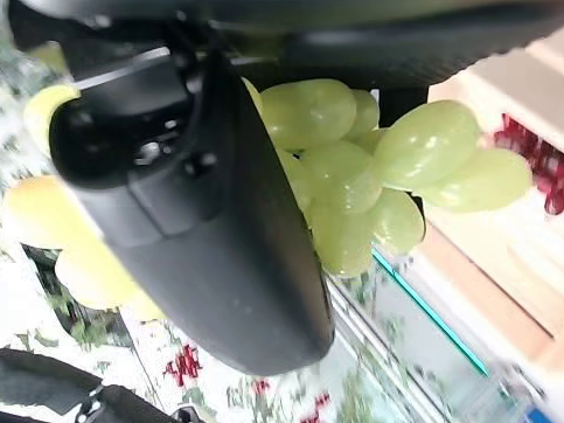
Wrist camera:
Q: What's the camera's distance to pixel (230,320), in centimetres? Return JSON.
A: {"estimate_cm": 7.4}
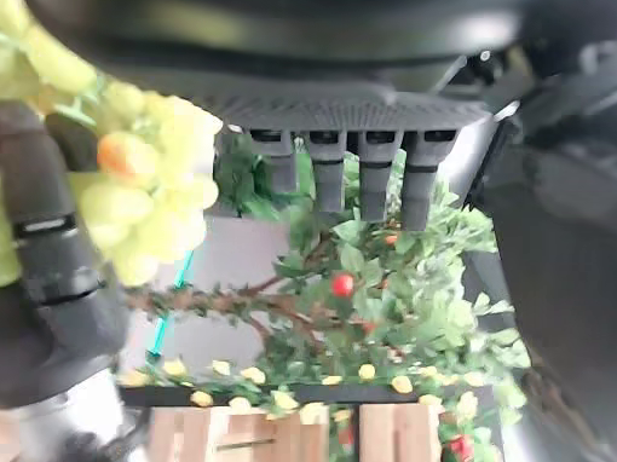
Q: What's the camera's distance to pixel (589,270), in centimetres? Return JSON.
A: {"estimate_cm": 6.4}
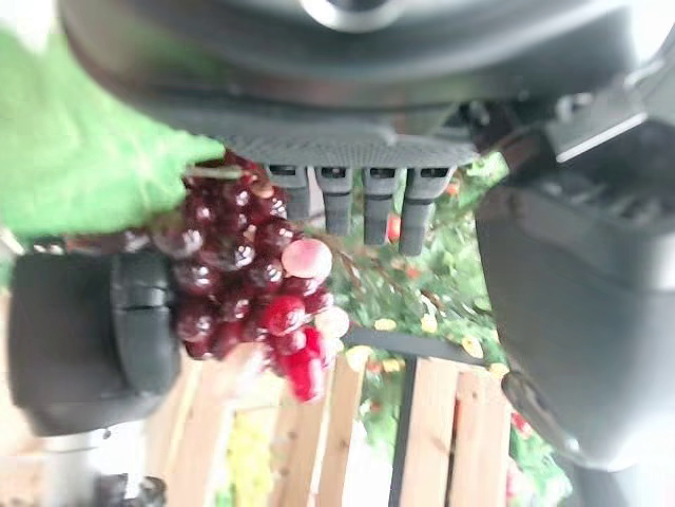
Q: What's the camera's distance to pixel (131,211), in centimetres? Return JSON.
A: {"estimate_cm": 19.9}
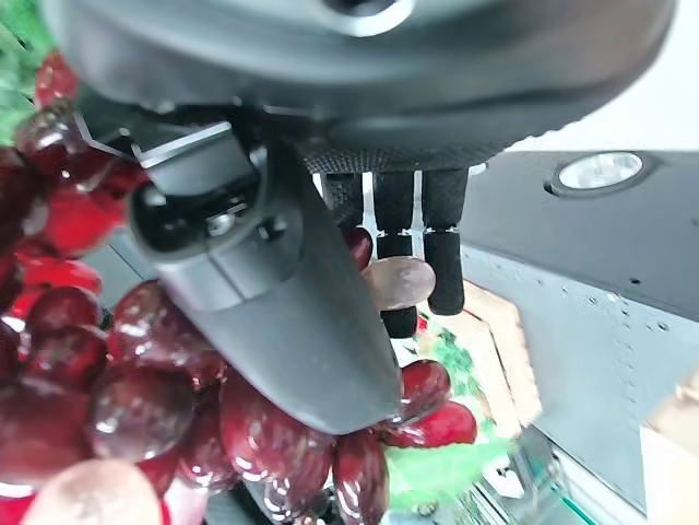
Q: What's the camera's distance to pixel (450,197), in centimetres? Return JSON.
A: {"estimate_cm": 13.8}
